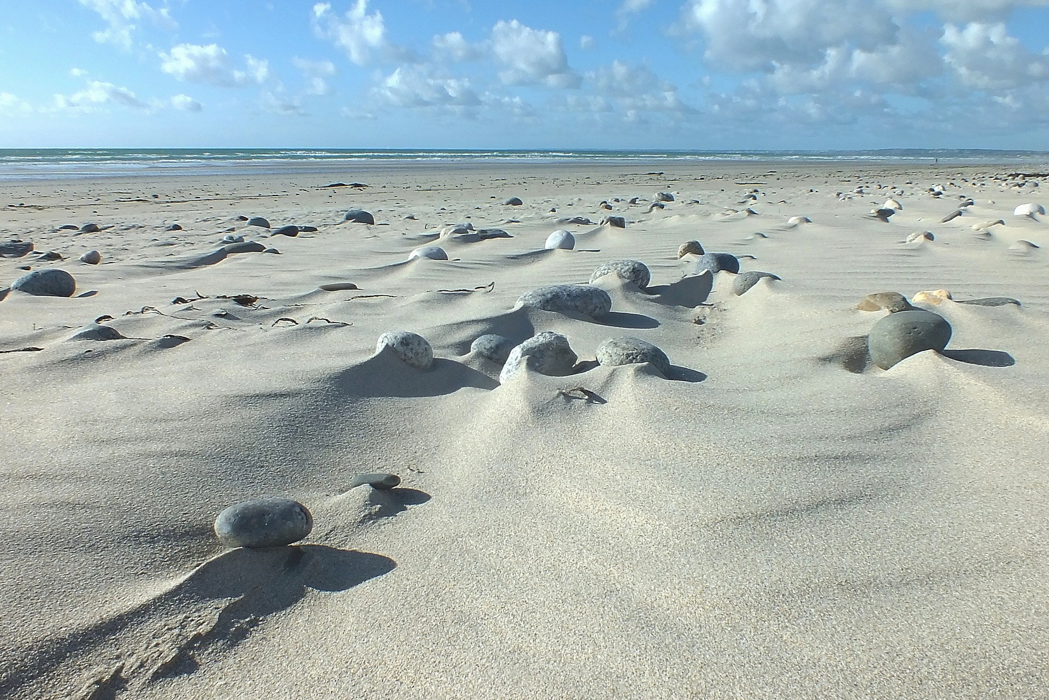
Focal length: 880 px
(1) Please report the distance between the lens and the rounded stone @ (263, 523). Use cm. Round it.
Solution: 85 centimetres from the camera.
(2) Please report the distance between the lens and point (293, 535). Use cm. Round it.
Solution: 86 centimetres from the camera.
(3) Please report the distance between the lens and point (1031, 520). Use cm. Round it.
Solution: 86 centimetres from the camera.
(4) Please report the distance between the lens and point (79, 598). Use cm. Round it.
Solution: 77 centimetres from the camera.
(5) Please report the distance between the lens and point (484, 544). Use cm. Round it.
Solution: 88 centimetres from the camera.
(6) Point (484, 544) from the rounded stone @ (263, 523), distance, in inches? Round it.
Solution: I'd say 8 inches.
